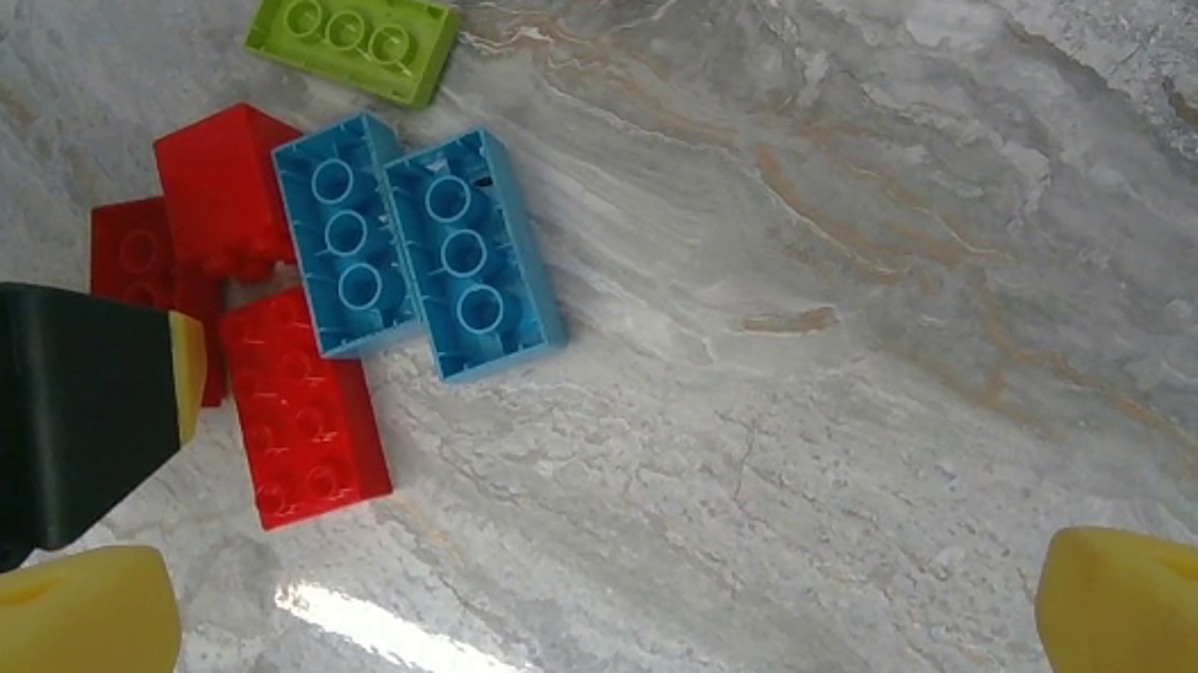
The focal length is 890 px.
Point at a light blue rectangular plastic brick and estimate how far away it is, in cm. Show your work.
Location: (473, 264)
Edge pixels: (435, 145), (506, 364)
Span in the image = sqrt((506 - 435)^2 + (364 - 145)^2) = 230 px
Physical span: about 6.4 cm
Distance = focal length * physical span / span in the image = 890 * 6.4 / 230 = 24.8 cm
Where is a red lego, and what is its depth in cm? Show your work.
Location: (308, 424)
Edge pixels: (274, 296), (327, 510)
Span in the image = sqrt((327 - 274)^2 + (510 - 296)^2) = 220 px
Physical span: about 6.1 cm
Distance = focal length * physical span / span in the image = 890 * 6.1 / 220 = 24.7 cm
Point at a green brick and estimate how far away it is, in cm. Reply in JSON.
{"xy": [378, 39], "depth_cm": 27.0}
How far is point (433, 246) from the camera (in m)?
0.25
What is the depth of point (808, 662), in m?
0.22
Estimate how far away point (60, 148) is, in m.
0.30
